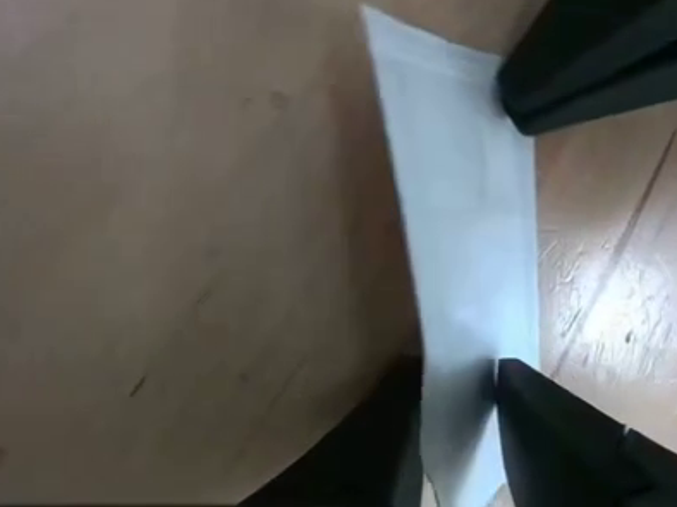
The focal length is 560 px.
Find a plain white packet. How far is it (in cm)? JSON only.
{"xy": [461, 152], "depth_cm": 10.5}
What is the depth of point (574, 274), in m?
0.131
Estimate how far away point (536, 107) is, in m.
0.110
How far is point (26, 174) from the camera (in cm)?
6.5
